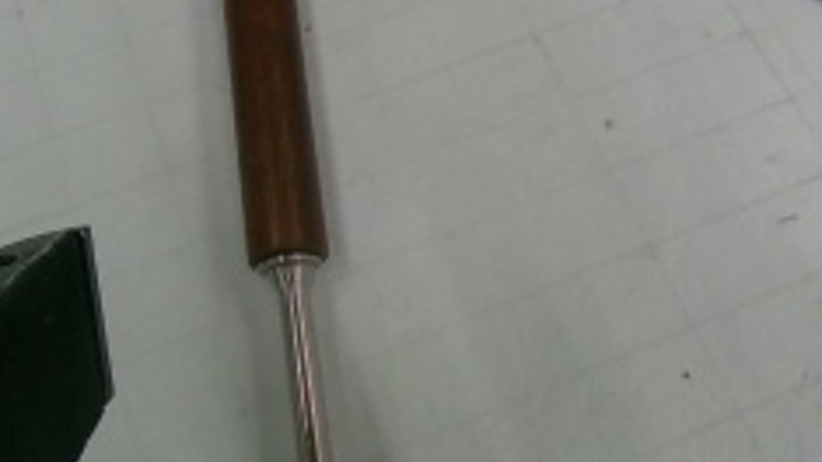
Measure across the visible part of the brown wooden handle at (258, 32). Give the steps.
Physical size: about 1.6 cm
Opposite edges: (229, 36), (298, 28)
Size in pixels = sqrt((298 - 229)^2 + (36 - 28)^2) = 69 px
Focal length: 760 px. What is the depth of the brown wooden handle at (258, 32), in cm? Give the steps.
Distance from the camera = focal length * physical size / size in pixels = 760 * 1.6 / 69 = 17.6 cm
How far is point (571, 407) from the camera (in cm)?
15.8
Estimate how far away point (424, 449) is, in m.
0.157
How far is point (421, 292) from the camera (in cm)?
16.8
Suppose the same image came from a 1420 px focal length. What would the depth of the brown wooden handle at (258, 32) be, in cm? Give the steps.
Distance from the camera = focal length * physical size / size in pixels = 1420 * 1.6 / 69 = 32.9 cm
